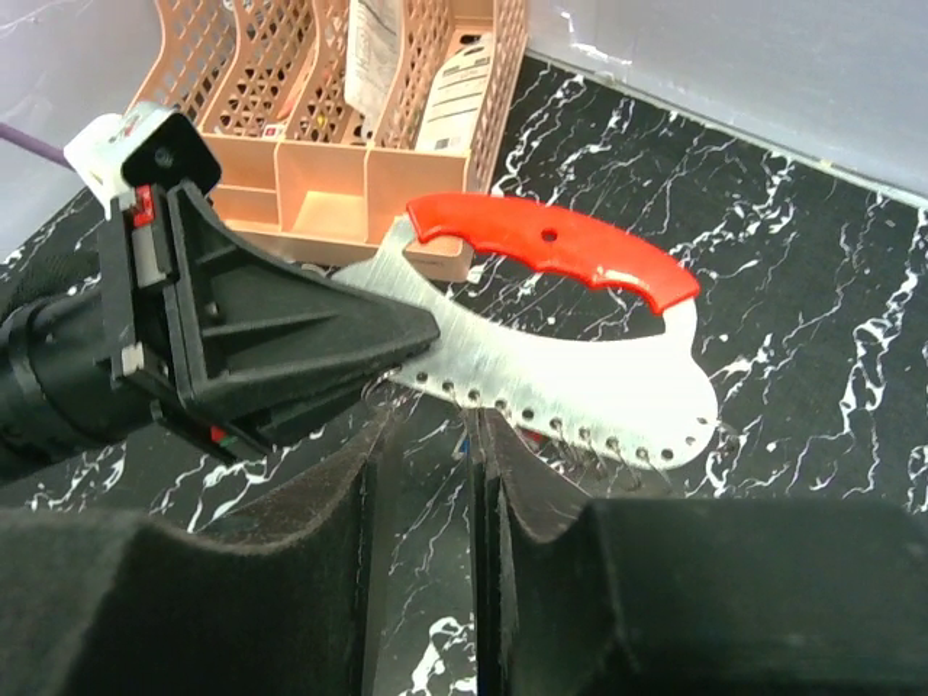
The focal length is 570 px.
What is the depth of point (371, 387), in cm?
21.0
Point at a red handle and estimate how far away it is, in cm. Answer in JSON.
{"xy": [556, 239], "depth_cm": 21.2}
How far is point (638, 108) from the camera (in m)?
0.556
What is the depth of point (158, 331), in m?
0.198
